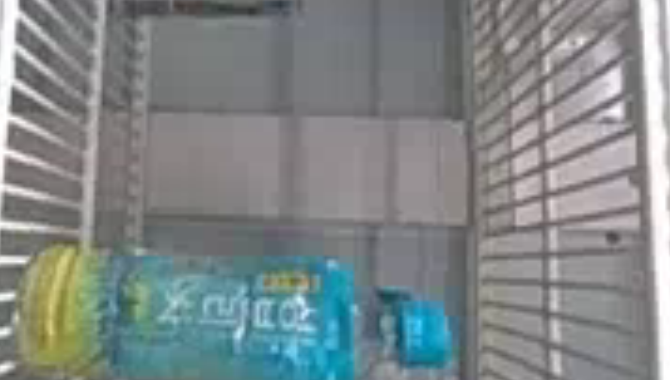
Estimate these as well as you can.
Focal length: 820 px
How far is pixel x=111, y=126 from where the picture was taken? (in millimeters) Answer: 653 mm
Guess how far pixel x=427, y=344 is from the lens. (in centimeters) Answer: 41 cm
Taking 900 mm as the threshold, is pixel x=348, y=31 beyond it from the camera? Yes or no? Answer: no
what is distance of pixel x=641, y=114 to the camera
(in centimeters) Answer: 35 cm
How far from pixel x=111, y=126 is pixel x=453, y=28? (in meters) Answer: 0.30 m
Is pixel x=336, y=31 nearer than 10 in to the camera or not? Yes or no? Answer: no
